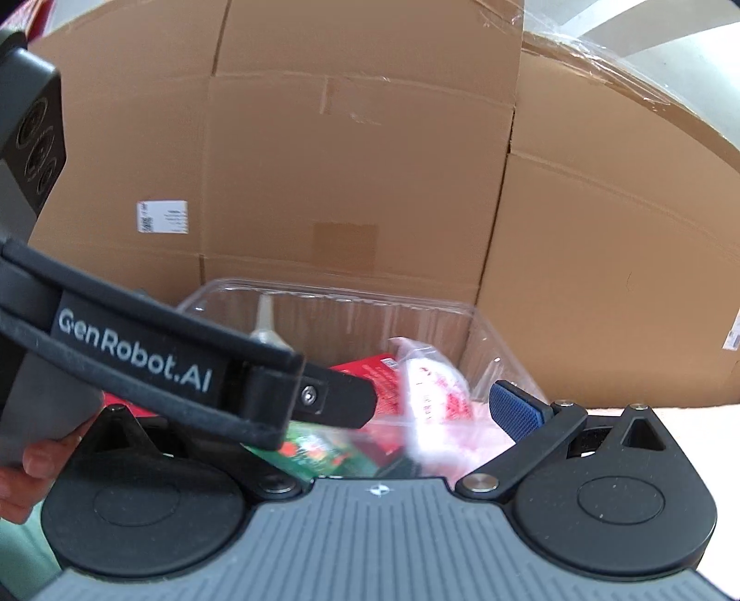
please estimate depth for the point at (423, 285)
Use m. 0.398
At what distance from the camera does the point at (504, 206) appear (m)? 0.362
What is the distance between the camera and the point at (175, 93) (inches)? 11.8
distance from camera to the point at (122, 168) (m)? 0.332
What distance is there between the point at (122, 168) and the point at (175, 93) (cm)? 12.2
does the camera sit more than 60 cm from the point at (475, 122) No.
